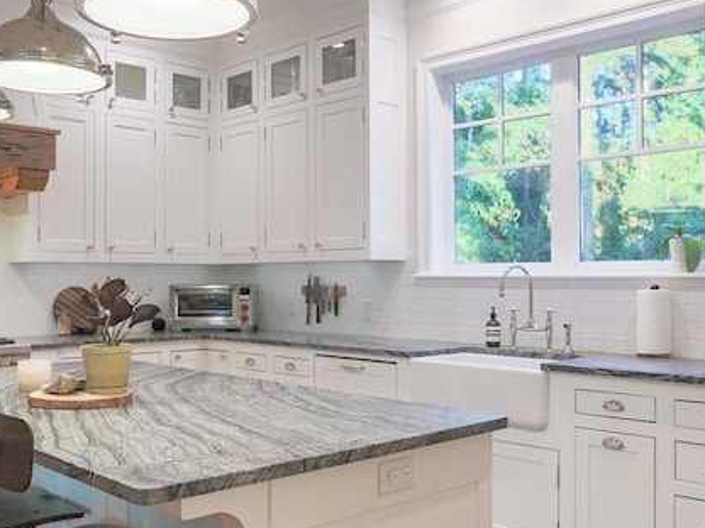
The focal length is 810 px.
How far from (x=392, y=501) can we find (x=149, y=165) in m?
3.87

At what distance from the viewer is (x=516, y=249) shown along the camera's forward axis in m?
4.40

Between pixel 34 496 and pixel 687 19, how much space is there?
10.9 feet

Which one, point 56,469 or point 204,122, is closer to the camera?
point 56,469

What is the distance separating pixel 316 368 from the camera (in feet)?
14.5

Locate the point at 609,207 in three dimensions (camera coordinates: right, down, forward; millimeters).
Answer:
(1269, -281, 4031)

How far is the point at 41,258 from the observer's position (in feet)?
15.5

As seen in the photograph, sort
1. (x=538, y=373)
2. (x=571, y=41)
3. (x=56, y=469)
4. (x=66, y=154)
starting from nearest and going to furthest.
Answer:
1. (x=56, y=469)
2. (x=538, y=373)
3. (x=571, y=41)
4. (x=66, y=154)

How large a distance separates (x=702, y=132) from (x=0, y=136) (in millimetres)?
3604

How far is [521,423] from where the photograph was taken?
11.3ft

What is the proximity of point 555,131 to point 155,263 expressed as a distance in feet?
8.88

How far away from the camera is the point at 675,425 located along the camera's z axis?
9.78ft

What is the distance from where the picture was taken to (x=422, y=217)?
15.4 ft

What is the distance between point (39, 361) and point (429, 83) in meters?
2.87

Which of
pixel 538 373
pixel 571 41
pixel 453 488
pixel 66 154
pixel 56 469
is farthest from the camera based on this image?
pixel 66 154

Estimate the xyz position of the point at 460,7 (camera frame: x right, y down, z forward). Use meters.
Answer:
(0.59, -1.41, 4.48)

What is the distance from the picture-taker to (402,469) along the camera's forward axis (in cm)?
187

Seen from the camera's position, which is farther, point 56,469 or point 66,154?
point 66,154

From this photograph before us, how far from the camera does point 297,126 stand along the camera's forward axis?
197 inches

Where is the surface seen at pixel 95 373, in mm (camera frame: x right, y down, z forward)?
(-746, 318, 2321)

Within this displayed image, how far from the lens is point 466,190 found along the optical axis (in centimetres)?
466

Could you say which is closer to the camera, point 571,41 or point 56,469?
point 56,469

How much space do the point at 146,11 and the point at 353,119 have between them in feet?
8.78
